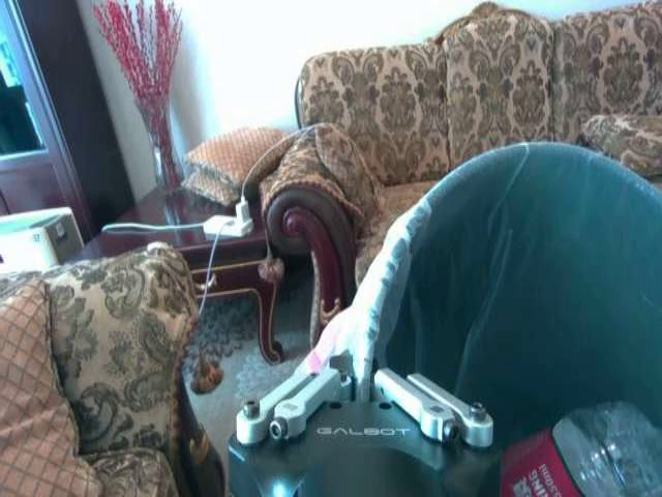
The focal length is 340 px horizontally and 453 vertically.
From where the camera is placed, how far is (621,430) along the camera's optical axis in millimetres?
212

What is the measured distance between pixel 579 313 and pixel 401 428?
0.585ft

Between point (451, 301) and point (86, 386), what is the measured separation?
775mm

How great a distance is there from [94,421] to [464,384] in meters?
0.761

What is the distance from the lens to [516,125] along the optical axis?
1.572m

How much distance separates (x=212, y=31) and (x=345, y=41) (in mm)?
702

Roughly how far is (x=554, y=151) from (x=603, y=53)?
70.62 inches

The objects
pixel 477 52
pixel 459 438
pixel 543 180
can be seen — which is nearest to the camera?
pixel 459 438

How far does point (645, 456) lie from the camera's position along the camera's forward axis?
0.661ft

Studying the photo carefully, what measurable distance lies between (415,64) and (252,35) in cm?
85.4

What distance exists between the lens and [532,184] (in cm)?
21.4

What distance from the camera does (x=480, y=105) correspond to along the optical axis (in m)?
1.573

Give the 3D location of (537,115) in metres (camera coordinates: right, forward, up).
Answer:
(0.940, 1.558, 0.469)

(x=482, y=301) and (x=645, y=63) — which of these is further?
(x=645, y=63)

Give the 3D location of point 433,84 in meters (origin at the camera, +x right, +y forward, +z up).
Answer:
(0.461, 1.579, 0.584)

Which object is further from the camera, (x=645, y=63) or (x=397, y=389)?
(x=645, y=63)

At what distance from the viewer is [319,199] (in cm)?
112.3

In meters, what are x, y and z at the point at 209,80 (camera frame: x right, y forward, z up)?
(-0.692, 1.824, 0.693)

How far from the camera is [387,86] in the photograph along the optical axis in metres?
1.569

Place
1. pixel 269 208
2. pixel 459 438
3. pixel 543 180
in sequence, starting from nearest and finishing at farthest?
1. pixel 459 438
2. pixel 543 180
3. pixel 269 208

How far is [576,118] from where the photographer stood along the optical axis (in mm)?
1548

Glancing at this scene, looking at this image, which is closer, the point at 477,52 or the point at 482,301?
the point at 482,301

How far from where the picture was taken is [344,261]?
1.186m
